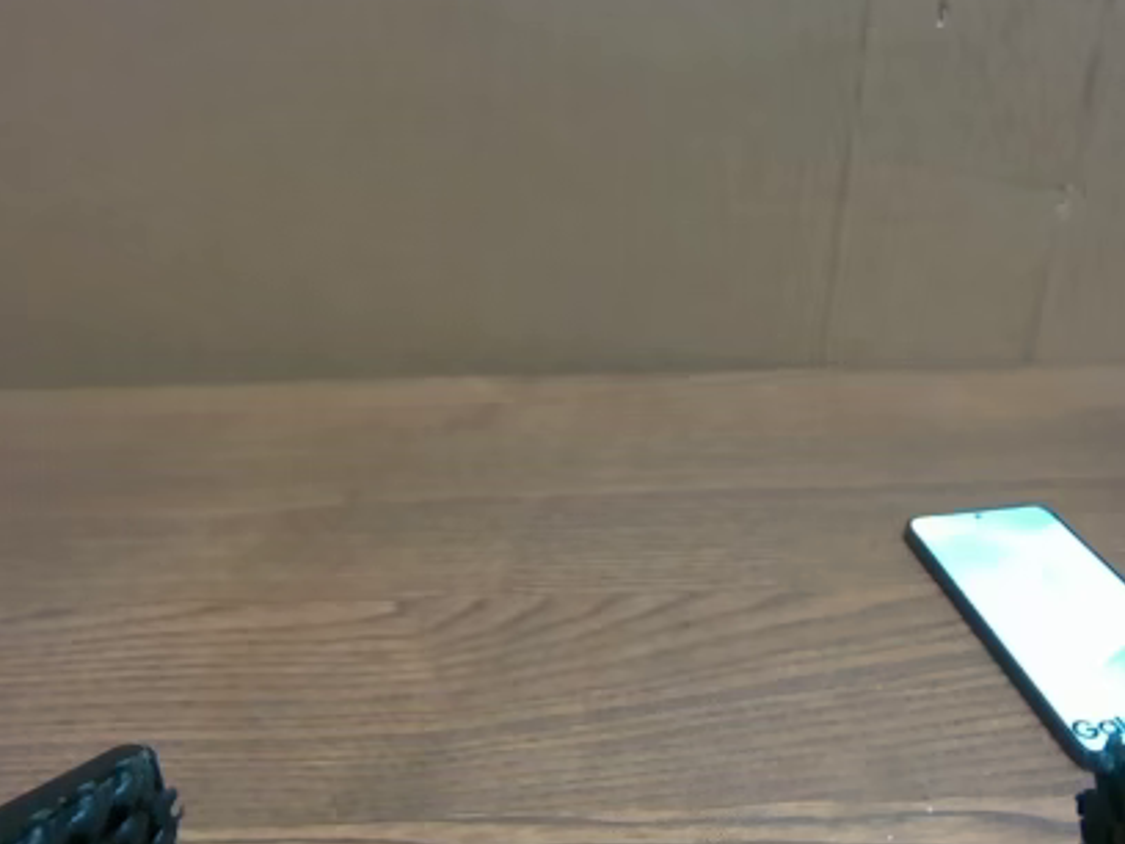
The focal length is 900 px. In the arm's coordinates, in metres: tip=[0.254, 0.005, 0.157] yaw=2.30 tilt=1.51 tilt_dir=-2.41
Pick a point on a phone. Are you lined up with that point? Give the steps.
Phone: at (1101, 660)
Where the gripper would land if lowered vertically: below the image
Gap right in the image ≈ 0.196 m
Gap up in the image ≈ 0.202 m
Image right, in the arm's axes = (cos(yaw), sin(yaw)) = (cos(2.30), sin(2.30)) = (-0.666, 0.746)
Image up, in the arm's axes = (-sin(yaw), cos(yaw)) = (-0.746, -0.666)
Move = gap right * image right + gap up * image up = 0.196 * (-0.666, 0.746) + 0.202 * (-0.746, -0.666) = (-0.281, 0.012) m
Goal = tip + move = (0.254, 0.005) + (-0.281, 0.012) = (-0.027, 0.017) m
Distance to move = sqrt((-0.281)^2 + 0.012^2) = 0.281 m
Lined up (within 0.02 m)? 0.281 >= 0.02, so no
